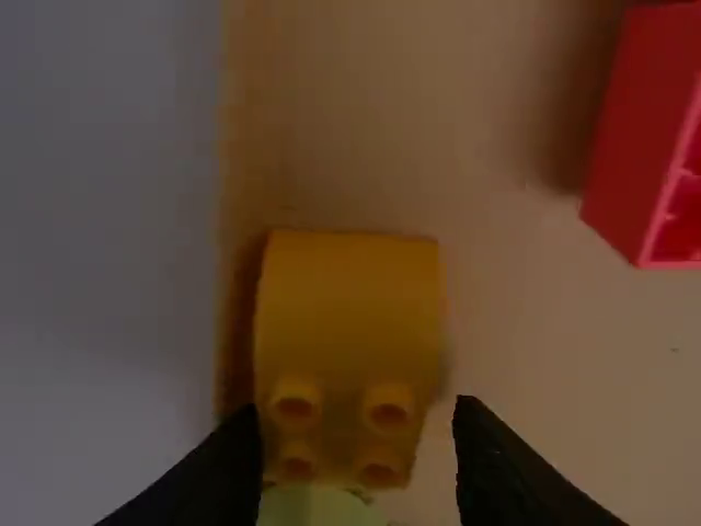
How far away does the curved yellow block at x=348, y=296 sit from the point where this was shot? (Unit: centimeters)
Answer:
8 centimeters
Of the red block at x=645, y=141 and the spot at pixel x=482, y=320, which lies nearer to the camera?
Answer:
The red block at x=645, y=141
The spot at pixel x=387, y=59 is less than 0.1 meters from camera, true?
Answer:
Yes
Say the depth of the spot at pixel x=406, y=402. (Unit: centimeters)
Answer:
8 centimeters
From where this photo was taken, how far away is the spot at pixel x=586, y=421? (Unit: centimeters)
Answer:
11 centimeters
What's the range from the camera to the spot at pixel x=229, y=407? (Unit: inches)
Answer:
4 inches
